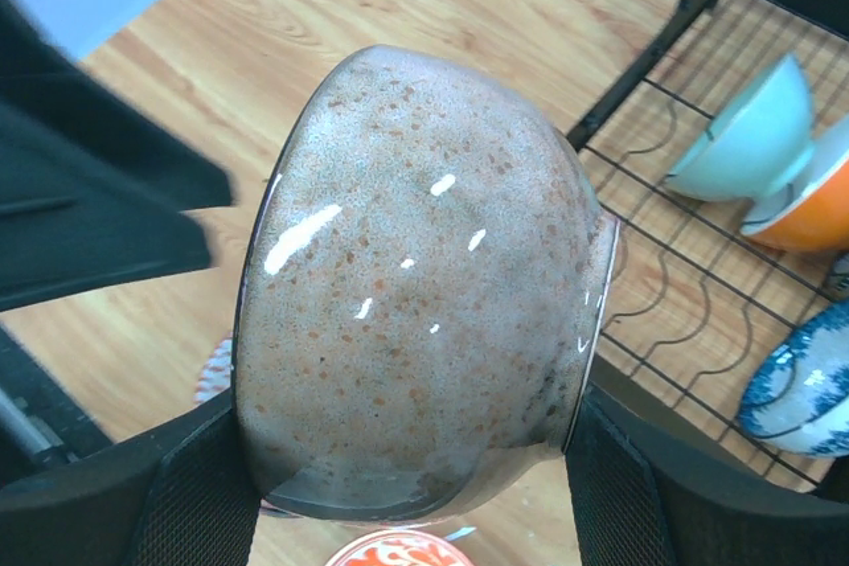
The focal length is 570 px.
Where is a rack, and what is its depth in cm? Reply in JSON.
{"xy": [713, 294], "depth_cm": 43.6}
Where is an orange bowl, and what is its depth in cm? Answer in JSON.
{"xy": [833, 208], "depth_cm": 36.1}
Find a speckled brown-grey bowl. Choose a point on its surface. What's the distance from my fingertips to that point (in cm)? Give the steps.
Where the fingertips would meet: pixel (419, 382), depth ≈ 14.9 cm
Speckled brown-grey bowl: pixel (429, 261), depth ≈ 10.1 cm
Forward = object depth − fingertip depth = 10.1 − 14.9 = -4.8 cm
Right of the fingertips ≈ 0.4 cm
Down from the fingertips ≈ -2.8 cm
Distance = √(forward² + right² + down²) = √((-4.8)² + 0.4² + (-2.8)²) = 5.6 cm
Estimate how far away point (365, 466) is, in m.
0.109
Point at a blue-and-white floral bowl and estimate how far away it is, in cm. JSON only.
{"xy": [827, 386], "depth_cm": 38.9}
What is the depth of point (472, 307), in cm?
10.3
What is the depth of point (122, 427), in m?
0.424
